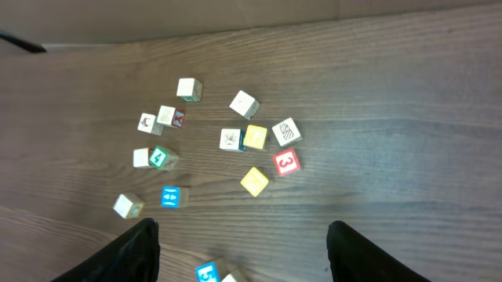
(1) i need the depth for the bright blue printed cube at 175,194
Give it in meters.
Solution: 0.389
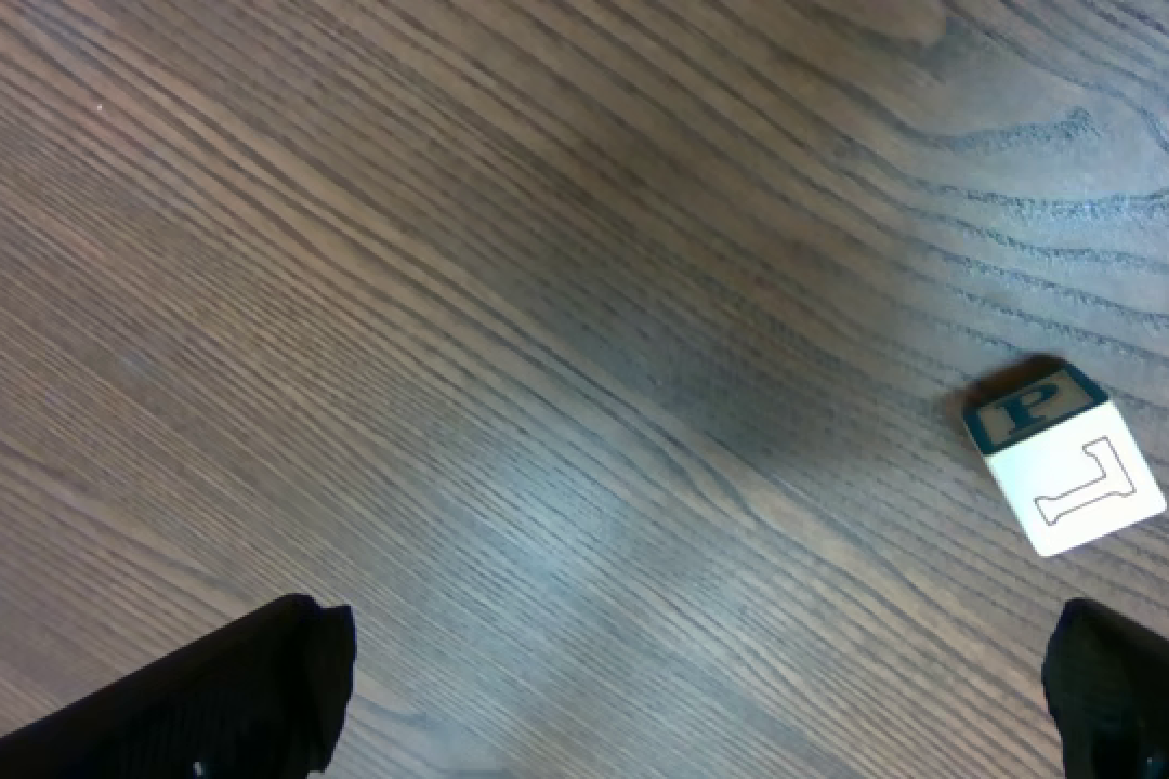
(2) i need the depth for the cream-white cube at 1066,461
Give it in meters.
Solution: 0.157
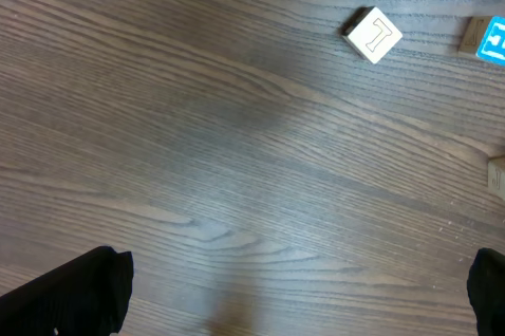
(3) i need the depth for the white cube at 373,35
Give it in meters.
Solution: 0.253
